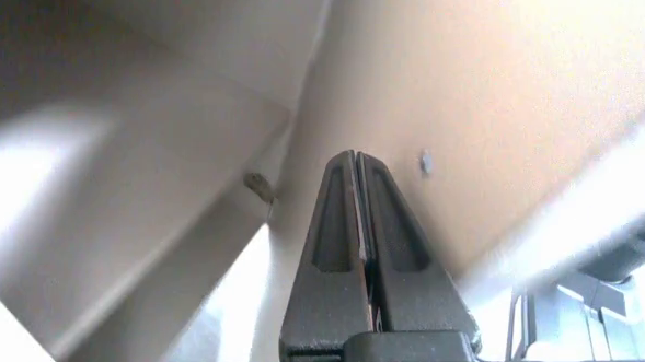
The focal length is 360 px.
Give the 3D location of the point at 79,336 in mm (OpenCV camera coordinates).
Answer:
(-187, 120, 273)

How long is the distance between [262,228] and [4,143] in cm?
38.8

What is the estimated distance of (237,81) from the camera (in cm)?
49.9

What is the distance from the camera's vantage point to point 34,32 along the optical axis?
0.457 m

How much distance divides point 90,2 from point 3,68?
0.549 ft

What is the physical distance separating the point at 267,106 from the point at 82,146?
0.223 metres

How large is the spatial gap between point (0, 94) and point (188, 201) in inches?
9.42

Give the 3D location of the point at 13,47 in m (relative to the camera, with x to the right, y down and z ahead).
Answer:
(-0.375, -0.162, 0.432)

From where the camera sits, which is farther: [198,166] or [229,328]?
[229,328]

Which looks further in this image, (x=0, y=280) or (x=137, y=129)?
(x=137, y=129)

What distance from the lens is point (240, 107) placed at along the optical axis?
1.563ft

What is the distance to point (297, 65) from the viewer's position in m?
0.447

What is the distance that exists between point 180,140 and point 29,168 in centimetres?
14.2

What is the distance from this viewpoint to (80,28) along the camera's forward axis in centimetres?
48.5

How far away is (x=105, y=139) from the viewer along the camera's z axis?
0.386 metres

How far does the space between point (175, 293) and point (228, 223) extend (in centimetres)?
15.9

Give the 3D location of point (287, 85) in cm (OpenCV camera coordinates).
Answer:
(-4.7, -12.6, 47.0)

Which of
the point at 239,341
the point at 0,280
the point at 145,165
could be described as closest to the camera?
the point at 0,280

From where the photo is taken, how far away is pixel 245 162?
1.386ft

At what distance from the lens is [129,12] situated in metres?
0.496

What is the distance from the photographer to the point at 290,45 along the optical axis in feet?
1.428

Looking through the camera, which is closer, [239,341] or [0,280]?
[0,280]

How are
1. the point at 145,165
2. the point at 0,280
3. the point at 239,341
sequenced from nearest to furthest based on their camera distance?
the point at 0,280 < the point at 145,165 < the point at 239,341
